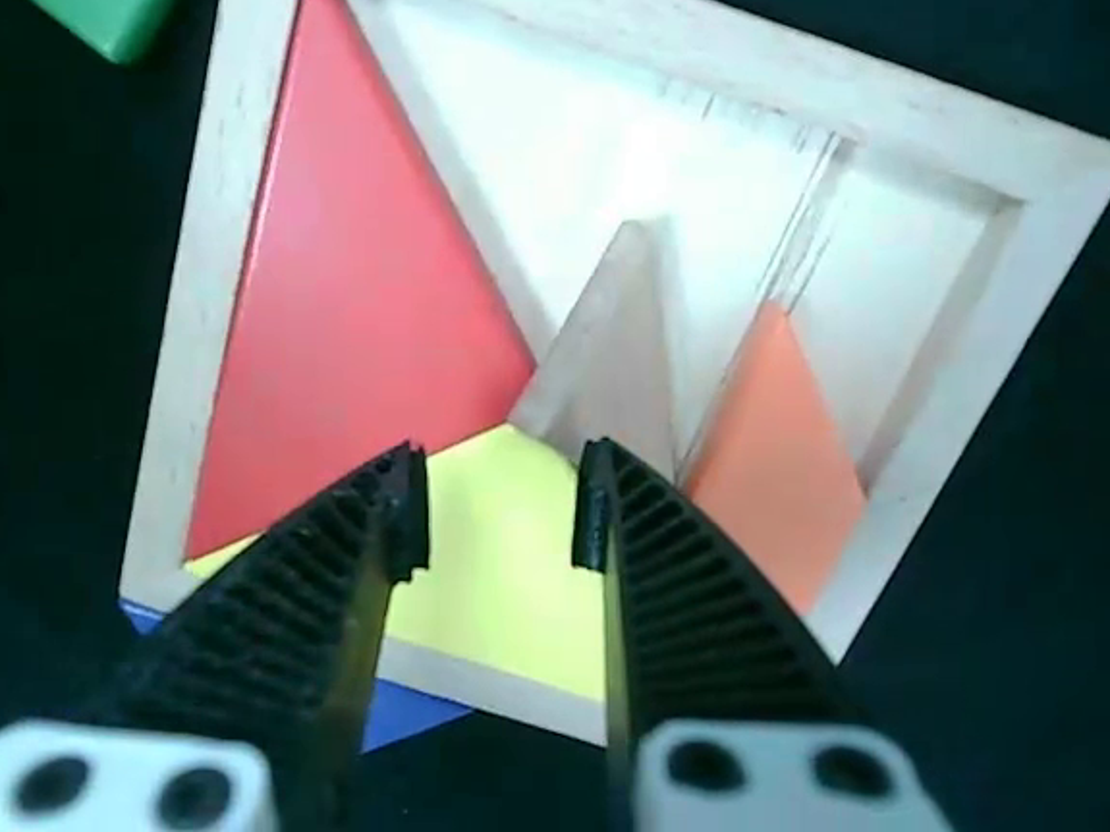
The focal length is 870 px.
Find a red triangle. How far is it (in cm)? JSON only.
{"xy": [358, 332], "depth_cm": 13.8}
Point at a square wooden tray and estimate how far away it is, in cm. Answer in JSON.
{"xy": [253, 159], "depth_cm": 12.7}
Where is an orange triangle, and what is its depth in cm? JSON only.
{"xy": [773, 448], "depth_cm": 13.9}
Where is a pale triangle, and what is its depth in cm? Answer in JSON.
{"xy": [618, 340], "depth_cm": 13.2}
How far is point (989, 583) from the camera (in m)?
0.15
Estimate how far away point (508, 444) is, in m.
0.14
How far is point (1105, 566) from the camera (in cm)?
14.7
